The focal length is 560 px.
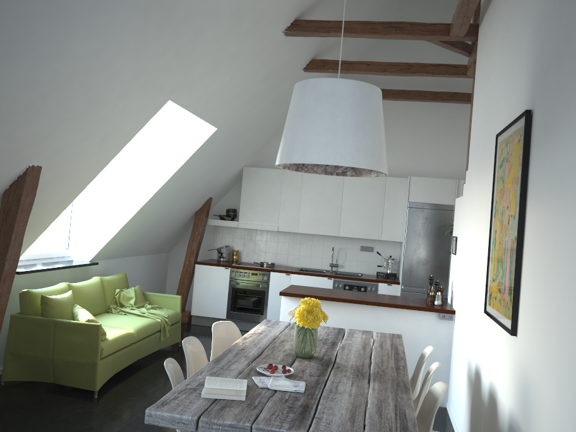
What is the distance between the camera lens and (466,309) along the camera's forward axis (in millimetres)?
4614

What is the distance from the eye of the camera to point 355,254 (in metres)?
8.46

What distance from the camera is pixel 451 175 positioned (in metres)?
8.25

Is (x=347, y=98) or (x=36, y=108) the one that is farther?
(x=36, y=108)

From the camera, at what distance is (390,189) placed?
7946 millimetres

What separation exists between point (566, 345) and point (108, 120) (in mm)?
3567

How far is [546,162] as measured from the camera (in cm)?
259

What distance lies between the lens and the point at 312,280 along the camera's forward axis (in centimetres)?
782

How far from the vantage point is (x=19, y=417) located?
419cm

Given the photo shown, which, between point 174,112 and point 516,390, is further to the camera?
point 174,112

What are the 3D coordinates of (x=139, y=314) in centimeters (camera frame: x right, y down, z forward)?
(-162, 108, 616)

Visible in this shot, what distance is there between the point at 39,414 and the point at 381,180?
17.3 feet

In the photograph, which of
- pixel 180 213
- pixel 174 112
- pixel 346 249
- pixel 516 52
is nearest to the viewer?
pixel 516 52

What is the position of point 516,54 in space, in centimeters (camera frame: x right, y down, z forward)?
(141, -100, 344)

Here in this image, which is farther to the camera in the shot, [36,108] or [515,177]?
[36,108]

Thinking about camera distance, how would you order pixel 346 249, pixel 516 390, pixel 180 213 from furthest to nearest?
pixel 346 249, pixel 180 213, pixel 516 390

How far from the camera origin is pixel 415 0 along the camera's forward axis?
7.61 m

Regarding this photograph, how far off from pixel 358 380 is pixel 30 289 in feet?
12.4

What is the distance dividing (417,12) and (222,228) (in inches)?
171

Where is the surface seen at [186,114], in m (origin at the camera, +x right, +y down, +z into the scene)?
(-1.00, -1.01, 5.52)

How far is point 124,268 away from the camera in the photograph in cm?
743

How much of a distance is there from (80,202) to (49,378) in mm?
2322

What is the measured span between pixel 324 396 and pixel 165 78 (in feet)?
9.63
